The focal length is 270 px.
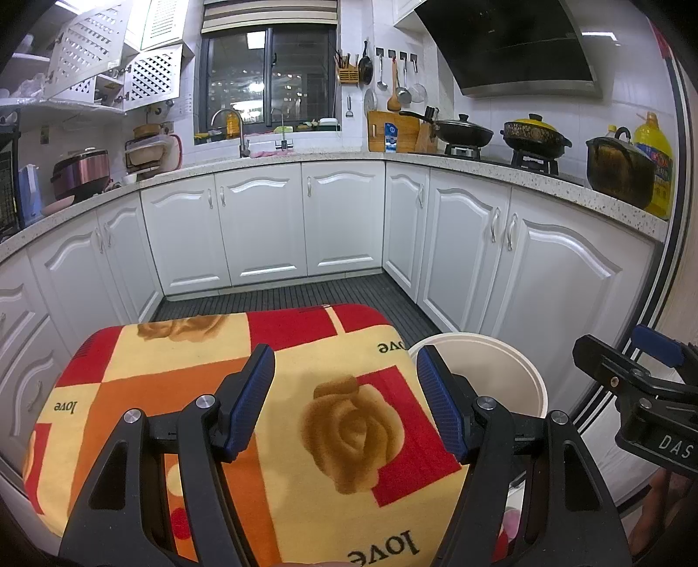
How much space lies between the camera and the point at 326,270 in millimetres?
1594

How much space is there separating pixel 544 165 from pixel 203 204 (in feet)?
5.116

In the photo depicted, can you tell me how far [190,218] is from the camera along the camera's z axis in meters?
1.232

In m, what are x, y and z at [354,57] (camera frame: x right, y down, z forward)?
(0.059, -1.606, 1.387)

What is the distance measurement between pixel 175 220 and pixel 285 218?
0.617 meters

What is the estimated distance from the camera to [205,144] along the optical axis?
4.931 feet

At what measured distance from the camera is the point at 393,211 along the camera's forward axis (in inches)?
54.74

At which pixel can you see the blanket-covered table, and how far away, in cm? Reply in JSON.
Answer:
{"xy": [175, 358], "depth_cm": 32.2}

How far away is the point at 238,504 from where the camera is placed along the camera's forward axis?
0.161 meters

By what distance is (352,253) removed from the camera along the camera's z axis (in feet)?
5.226

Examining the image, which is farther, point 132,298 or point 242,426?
point 132,298

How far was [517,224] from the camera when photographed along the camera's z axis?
61.6 centimetres

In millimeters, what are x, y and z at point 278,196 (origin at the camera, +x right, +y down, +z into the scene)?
(-348, -465, 1320)

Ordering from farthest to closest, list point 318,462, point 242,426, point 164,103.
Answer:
point 164,103 → point 318,462 → point 242,426

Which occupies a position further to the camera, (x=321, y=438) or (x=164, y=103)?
(x=164, y=103)

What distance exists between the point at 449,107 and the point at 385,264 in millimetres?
1166

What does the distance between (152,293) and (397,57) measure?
7.017 feet

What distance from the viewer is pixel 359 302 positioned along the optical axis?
1.426 m
